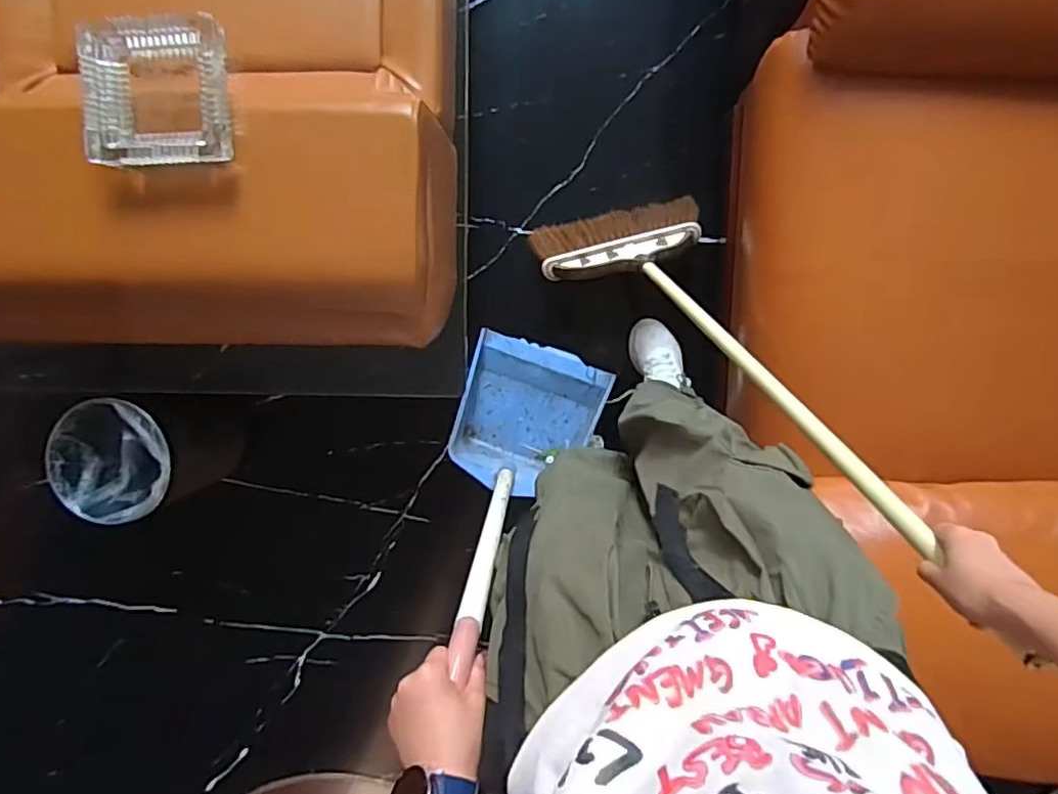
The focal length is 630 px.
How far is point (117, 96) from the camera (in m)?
0.801
